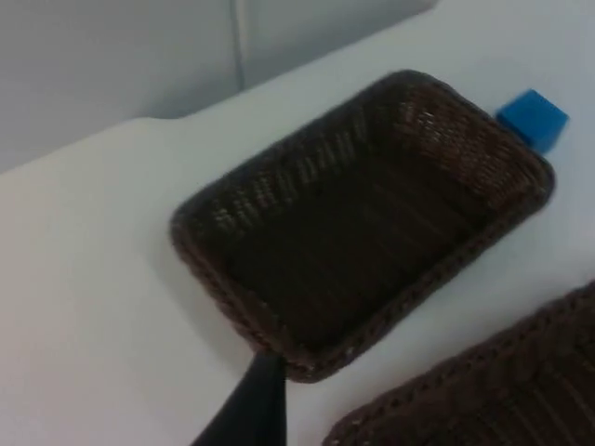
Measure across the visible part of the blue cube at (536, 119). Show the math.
True span ≈ 5.8 cm
Endpoints: (512, 100), (558, 138)
Span in pixels = sqrt((558 - 512)^2 + (138 - 100)^2) = 60 px
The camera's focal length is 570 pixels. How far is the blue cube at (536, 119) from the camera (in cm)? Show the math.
Distance from the camera = focal length * true span / span in pixels = 570 * 5.8 / 60 = 55.1 cm
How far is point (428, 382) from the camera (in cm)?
39.5
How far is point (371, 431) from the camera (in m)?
0.388
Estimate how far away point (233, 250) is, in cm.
50.6
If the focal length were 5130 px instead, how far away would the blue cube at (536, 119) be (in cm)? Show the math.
Distance from the camera = focal length * true span / span in pixels = 5130 * 5.8 / 60 = 495.9 cm
